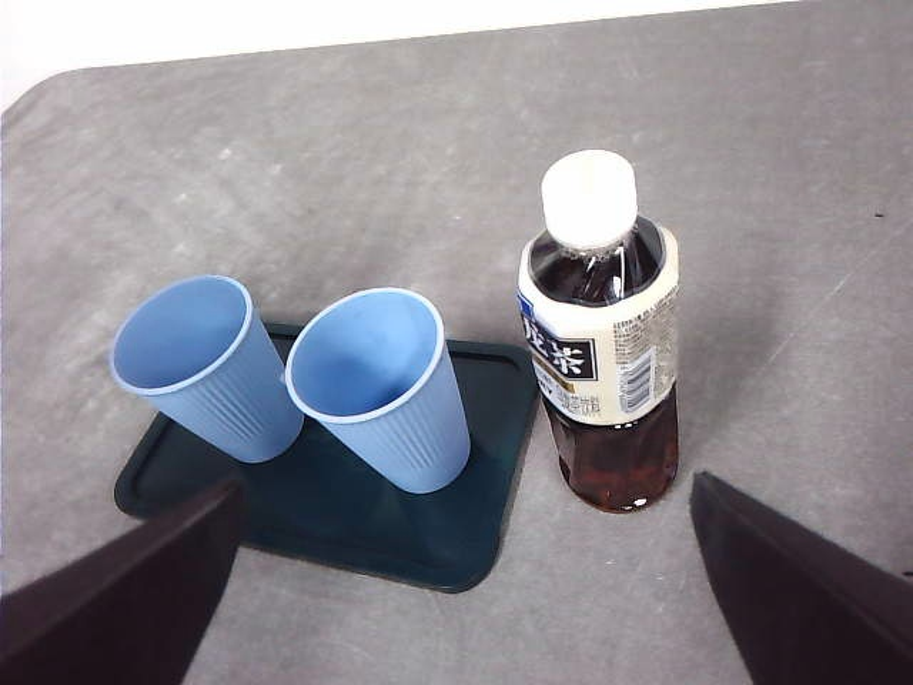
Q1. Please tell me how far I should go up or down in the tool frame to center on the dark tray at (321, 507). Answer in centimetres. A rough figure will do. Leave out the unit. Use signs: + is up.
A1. -16

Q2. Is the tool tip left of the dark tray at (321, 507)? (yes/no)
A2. no

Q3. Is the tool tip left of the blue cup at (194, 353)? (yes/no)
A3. no

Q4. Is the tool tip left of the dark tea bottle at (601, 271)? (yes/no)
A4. yes

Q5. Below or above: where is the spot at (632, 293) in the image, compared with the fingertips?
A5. above

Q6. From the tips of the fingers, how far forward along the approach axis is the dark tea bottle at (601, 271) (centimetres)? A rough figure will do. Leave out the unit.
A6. 11

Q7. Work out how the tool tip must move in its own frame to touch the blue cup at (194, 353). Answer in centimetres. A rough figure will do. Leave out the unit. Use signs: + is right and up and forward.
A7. -17, -8, 27

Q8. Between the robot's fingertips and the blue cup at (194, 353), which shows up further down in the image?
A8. the robot's fingertips

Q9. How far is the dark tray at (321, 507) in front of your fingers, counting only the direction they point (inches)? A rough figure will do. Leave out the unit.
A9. 9

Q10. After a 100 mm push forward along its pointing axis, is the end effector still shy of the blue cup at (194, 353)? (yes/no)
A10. yes

